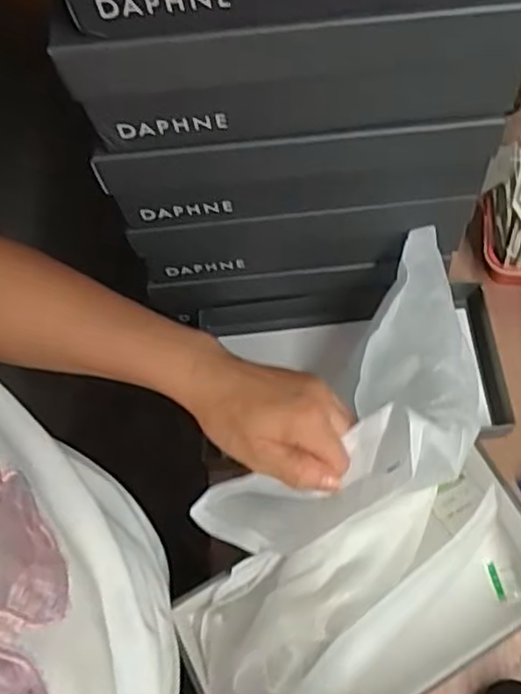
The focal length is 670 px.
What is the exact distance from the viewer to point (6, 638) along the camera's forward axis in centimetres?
30.8

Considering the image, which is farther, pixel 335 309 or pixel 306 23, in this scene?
pixel 335 309

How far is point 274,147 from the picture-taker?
1.576 feet

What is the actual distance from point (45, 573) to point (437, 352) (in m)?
0.335

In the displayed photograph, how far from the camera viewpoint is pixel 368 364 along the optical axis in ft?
1.843

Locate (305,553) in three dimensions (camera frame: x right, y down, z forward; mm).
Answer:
(39, 168, 554)

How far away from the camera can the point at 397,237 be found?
603 millimetres

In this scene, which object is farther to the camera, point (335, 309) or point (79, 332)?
point (335, 309)

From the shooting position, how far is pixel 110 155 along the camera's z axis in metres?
0.481

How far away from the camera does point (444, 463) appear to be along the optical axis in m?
0.438

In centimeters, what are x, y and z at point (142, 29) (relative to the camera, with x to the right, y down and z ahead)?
(-6.6, -18.2, 38.7)

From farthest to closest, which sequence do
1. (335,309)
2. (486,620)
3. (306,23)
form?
(335,309)
(486,620)
(306,23)

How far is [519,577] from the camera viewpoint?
59.6cm

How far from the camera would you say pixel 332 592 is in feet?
1.767

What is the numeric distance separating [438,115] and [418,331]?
0.627 feet

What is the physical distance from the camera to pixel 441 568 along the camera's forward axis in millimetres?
602

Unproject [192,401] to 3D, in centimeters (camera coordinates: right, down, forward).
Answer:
(-4.1, 3.5, 44.0)

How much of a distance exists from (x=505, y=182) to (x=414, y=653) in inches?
18.51

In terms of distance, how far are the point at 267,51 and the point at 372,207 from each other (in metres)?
0.187

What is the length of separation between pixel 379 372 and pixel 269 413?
0.162 m

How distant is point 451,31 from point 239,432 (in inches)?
11.06

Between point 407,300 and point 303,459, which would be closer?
point 303,459

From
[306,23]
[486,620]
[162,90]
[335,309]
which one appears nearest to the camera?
[306,23]
